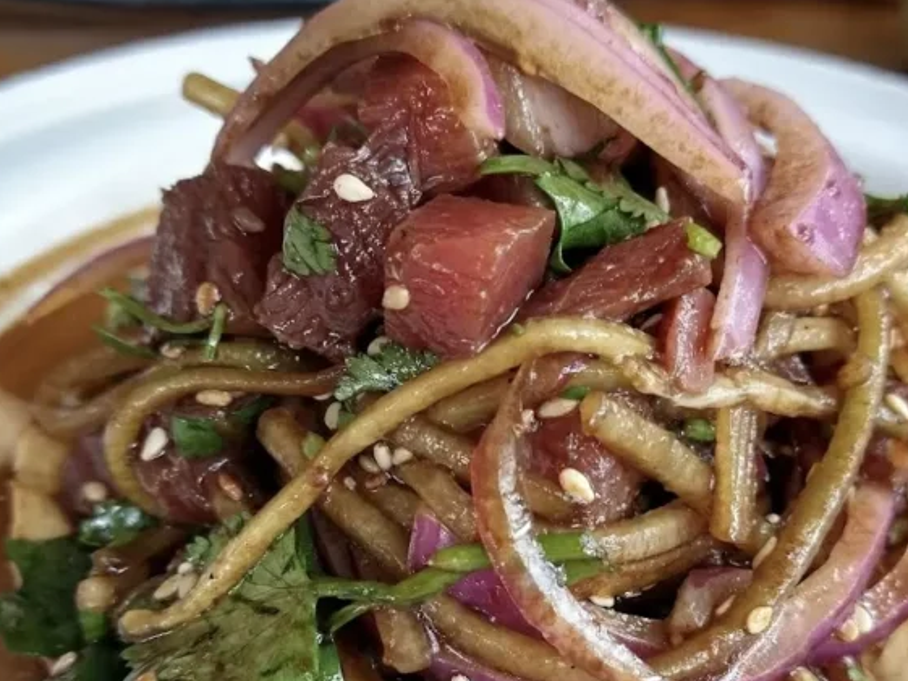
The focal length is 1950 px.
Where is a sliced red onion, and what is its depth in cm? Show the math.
Location: (513, 39)
Edge pixels: (293, 39), (742, 164)
Size in the image = √((742 - 293)² + (164 - 39)²) = 466 px
Real size ≈ 5.3 cm
Depth = focal length · real size / size in the image = 1950 · 5.3 / 466 = 22.2 cm
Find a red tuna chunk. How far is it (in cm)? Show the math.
Location: (353, 249)
Edge pixels: (305, 346), (381, 148)
Size in the image = √((381 - 305)² + (346 - 148)²) = 212 px
Real size ≈ 2.4 cm
Depth = focal length · real size / size in the image = 1950 · 2.4 / 212 = 22.1 cm
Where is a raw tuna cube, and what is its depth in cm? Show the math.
Location: (463, 270)
Edge pixels: (387, 332), (547, 209)
Size in the image = √((547 - 387)² + (332 - 209)²) = 202 px
Real size ≈ 2.2 cm
Depth = focal length · real size / size in the image = 1950 · 2.2 / 202 = 21.2 cm
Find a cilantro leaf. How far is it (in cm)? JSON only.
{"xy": [250, 659], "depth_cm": 22.5}
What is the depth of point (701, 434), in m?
0.233
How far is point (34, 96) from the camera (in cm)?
31.7
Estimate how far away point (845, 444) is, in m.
0.234
